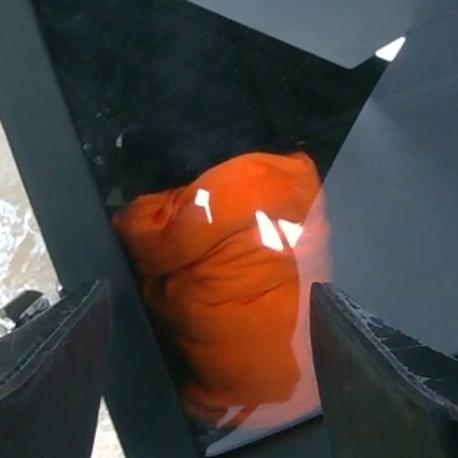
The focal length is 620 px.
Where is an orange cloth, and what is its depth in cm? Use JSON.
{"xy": [226, 236], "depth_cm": 19.9}
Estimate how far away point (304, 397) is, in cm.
18.9
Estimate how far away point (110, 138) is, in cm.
20.3
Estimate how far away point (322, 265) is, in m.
0.208
